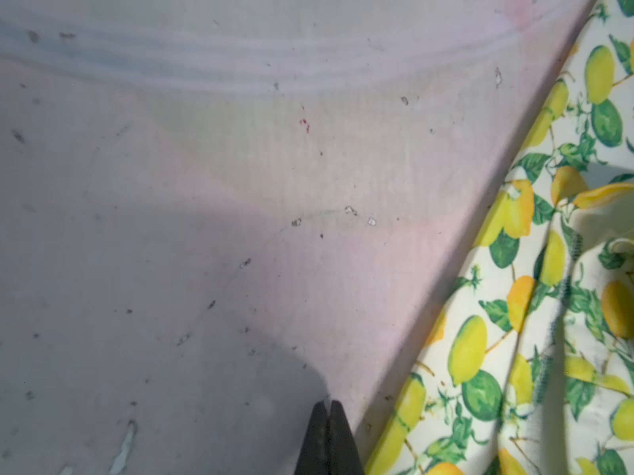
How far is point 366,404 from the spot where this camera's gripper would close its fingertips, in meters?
0.02

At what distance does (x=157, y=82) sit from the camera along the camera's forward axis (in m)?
0.10

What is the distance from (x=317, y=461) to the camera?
0.06 metres

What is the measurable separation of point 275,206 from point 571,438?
0.529ft

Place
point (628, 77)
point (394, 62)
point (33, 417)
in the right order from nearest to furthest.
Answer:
point (33, 417) < point (394, 62) < point (628, 77)

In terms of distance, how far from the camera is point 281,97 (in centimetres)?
10.4

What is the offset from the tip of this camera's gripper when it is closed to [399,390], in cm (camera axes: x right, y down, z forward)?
(3.0, 0.1, 1.2)

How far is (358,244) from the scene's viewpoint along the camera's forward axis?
10.4cm

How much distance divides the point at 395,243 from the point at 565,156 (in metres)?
0.10

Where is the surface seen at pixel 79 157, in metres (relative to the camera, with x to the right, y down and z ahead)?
(-0.075, -0.024, 0.090)

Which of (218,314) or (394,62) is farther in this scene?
(394,62)

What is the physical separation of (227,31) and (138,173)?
57 mm

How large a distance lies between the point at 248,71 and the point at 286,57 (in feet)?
0.05

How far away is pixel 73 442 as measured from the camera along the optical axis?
0.270ft

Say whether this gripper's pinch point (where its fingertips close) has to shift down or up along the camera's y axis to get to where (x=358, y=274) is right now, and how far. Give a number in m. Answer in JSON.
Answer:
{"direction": "up", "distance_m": 0.043}

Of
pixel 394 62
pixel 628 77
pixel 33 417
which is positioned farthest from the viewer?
pixel 628 77

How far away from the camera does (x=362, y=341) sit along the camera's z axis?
10.1 centimetres

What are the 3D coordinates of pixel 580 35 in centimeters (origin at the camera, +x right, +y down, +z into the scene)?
(13.1, -9.3, 13.4)

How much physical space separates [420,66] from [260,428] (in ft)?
0.49

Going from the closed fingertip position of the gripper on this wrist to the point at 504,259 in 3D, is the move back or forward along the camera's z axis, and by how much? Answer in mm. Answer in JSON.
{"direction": "forward", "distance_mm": 22}

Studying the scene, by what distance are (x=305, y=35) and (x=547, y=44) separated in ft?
0.39

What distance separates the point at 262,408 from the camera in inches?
3.64

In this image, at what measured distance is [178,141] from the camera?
0.313 ft

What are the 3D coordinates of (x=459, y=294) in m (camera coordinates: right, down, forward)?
(0.059, 0.022, 0.105)

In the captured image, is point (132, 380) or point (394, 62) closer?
point (132, 380)

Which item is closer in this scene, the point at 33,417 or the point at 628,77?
the point at 33,417

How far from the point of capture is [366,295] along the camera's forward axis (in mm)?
103
